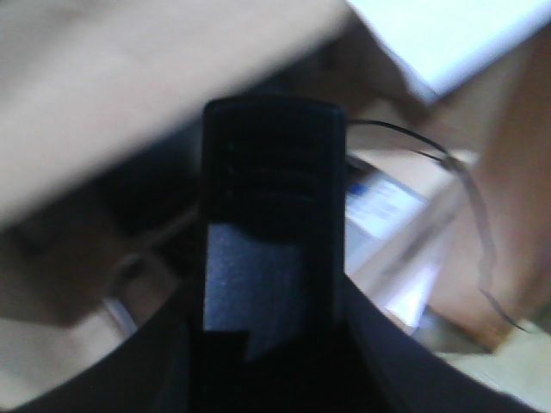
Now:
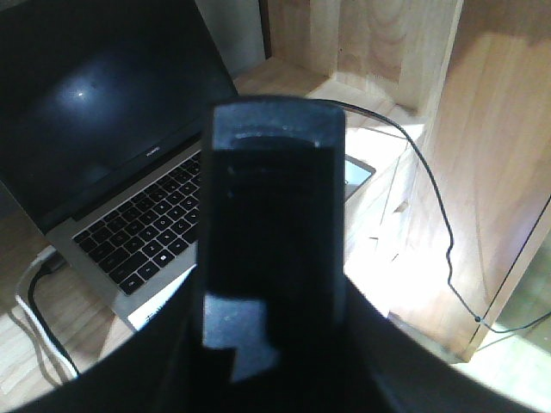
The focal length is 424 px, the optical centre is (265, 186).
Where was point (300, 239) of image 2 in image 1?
moved
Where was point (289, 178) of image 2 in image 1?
moved
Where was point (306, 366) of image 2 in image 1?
moved
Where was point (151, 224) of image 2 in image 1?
hidden
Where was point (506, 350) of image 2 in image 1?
[534, 346]
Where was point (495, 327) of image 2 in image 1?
[524, 324]
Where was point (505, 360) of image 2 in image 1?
[531, 356]
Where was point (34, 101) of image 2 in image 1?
hidden
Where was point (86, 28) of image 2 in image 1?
hidden
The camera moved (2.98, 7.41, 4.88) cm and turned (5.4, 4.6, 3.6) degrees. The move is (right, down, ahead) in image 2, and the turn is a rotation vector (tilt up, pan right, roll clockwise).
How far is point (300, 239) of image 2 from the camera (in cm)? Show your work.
Same point in image 1: it moved, so can't triangulate
Estimated depth ≈ 9.0 cm
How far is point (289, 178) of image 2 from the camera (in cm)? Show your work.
Same point in image 1: it moved, so can't triangulate
Estimated depth ≈ 9.1 cm
